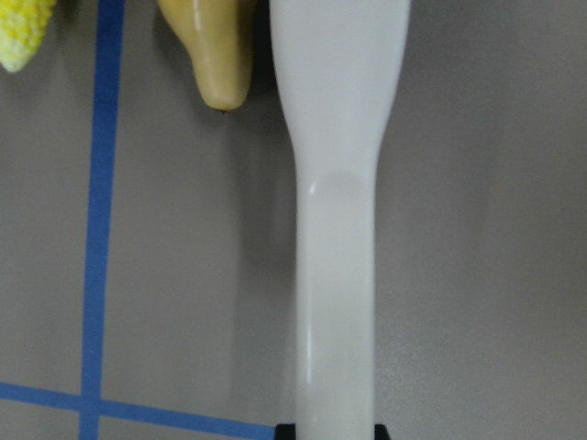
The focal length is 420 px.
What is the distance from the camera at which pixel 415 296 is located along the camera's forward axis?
193 millimetres

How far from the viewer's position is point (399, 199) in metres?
0.180

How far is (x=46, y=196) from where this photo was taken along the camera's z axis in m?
0.183

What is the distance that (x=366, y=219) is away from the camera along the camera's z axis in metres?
0.107

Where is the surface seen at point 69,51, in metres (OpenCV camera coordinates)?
(-0.088, -0.065, 0.166)

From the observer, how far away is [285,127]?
172mm

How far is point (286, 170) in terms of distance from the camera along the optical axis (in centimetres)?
17.8

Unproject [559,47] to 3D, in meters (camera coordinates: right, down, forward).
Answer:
(0.102, -0.066, 0.162)

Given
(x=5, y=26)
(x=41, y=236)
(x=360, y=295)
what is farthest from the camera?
(x=41, y=236)

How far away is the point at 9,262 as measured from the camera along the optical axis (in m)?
0.192

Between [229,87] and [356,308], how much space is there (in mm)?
86

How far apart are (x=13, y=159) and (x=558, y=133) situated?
0.226m

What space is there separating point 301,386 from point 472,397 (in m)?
0.138

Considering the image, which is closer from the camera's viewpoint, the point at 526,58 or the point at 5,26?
the point at 5,26

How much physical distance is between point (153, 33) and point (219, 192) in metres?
0.066

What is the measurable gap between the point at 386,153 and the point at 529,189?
63 millimetres

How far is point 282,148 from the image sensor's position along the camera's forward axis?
17.5cm

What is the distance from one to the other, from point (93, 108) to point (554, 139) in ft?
0.616

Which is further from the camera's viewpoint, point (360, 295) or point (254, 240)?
point (254, 240)

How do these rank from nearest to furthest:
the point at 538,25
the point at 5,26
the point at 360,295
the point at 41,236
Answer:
the point at 360,295
the point at 5,26
the point at 538,25
the point at 41,236

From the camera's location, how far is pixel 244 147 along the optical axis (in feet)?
0.575

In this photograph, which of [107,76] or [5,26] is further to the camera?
[107,76]

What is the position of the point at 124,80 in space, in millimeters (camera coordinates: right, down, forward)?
(-68, -55, 168)
